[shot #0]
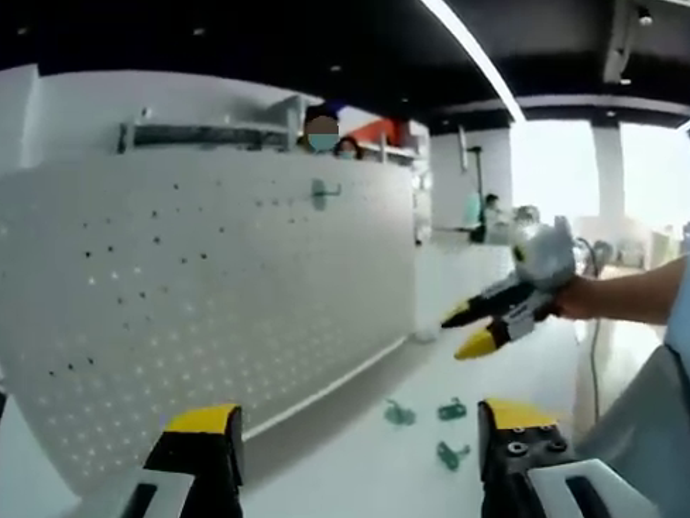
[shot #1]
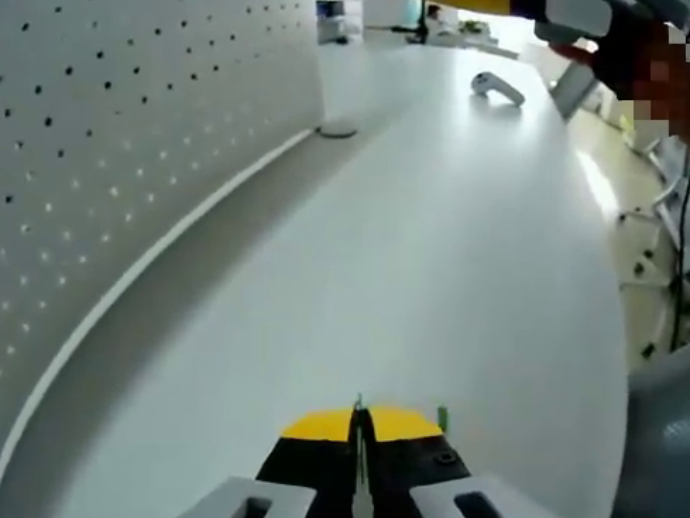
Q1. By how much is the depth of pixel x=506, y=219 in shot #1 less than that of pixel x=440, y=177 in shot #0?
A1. 4452 millimetres.

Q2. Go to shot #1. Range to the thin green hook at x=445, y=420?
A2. About 130 millimetres.

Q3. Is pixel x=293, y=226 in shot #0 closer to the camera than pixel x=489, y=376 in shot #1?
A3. Nope.

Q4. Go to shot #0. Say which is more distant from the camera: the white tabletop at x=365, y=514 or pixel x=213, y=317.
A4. Pixel x=213, y=317.

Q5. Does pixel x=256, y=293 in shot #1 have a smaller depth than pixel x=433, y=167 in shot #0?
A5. Yep.

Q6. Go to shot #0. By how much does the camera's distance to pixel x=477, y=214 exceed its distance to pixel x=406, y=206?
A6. About 1704 millimetres.

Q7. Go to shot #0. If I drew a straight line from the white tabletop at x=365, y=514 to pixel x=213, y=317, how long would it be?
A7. About 275 millimetres.

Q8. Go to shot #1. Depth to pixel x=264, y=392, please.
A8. About 148 millimetres.

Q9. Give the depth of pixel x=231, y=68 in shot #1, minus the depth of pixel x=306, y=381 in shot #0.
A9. -201 millimetres.

